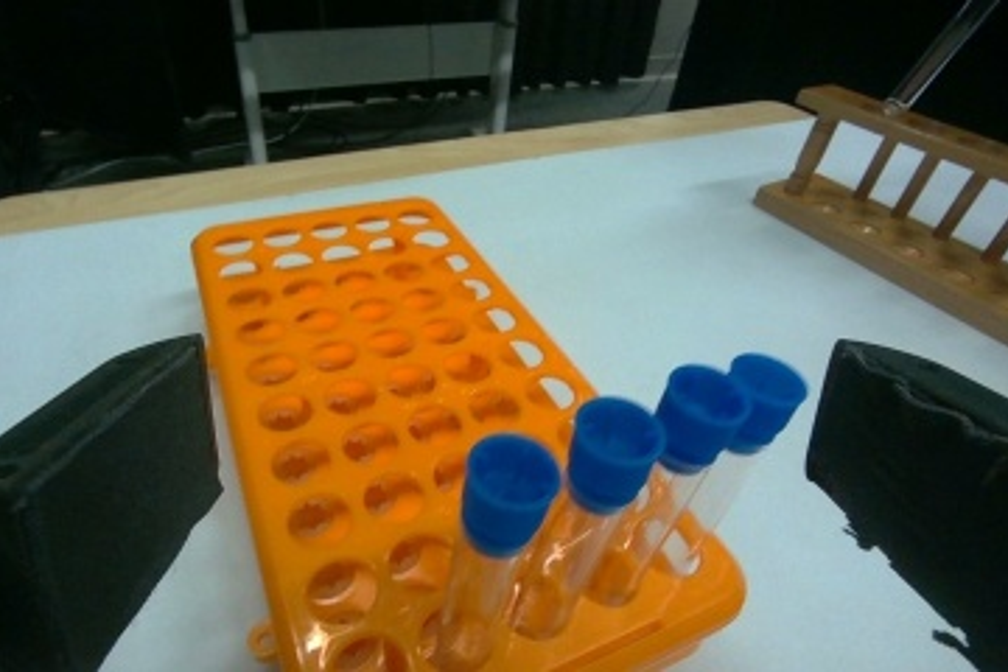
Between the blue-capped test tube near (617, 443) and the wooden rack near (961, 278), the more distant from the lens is the wooden rack.
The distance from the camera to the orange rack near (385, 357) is 23 cm.
